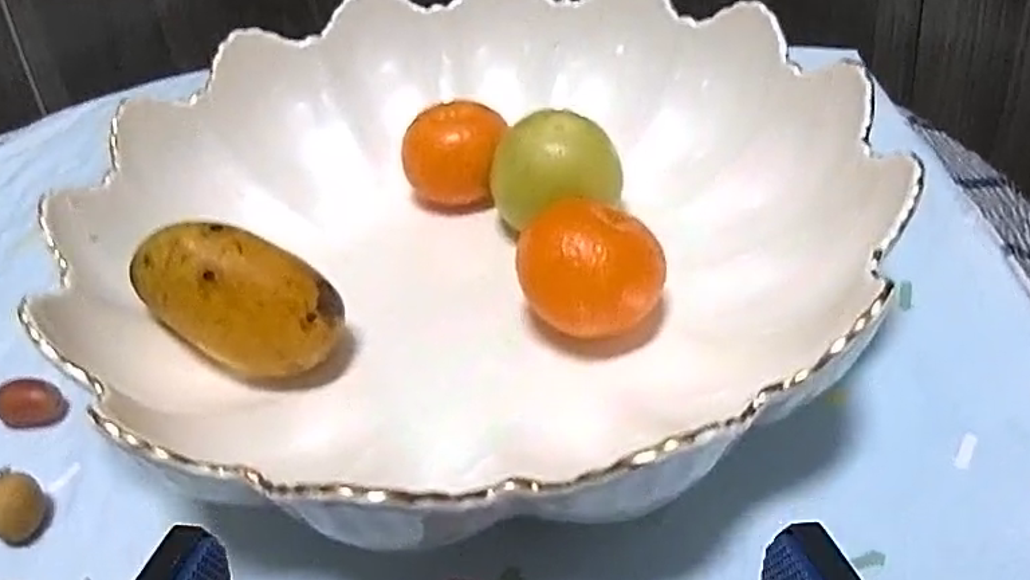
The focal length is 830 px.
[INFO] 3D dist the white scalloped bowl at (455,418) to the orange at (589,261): 2.4 in
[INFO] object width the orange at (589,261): 1.8 in
